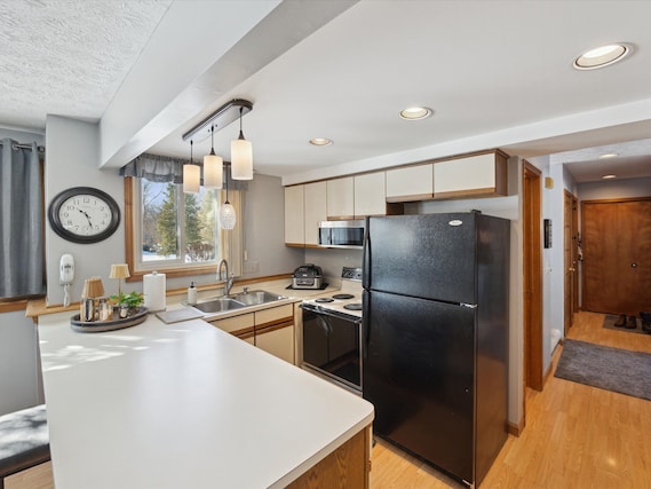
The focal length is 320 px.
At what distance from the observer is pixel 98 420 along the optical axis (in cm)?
107

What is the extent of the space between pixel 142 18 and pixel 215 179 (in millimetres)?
771

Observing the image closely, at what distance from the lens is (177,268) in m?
2.99

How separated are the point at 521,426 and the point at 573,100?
2.26 metres

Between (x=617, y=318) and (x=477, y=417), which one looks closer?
(x=477, y=417)

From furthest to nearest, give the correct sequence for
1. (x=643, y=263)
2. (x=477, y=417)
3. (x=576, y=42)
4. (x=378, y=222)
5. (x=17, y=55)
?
(x=643, y=263) → (x=378, y=222) → (x=477, y=417) → (x=17, y=55) → (x=576, y=42)

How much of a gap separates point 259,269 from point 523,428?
109 inches

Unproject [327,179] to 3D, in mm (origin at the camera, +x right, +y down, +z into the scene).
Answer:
(22, -678, 3309)

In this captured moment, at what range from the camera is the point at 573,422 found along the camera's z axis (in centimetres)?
252

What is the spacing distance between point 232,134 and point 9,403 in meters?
2.58

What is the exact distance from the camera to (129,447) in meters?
0.94

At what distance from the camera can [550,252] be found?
11.5 ft

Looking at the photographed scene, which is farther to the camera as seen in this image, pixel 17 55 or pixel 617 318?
pixel 617 318

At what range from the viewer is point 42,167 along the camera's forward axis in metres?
2.46

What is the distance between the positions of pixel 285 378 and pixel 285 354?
5.41 feet

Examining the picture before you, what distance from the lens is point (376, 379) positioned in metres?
2.32

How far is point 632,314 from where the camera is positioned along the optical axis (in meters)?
5.14

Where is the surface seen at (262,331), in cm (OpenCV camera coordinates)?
(-55, 75, 275)

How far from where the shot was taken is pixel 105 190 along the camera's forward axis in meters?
2.49

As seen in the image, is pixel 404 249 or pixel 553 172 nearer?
pixel 404 249

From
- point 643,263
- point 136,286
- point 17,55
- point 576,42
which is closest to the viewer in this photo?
point 576,42

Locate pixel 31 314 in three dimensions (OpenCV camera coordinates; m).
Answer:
(-1.96, 0.46, 2.11)

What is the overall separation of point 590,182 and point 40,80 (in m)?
7.16
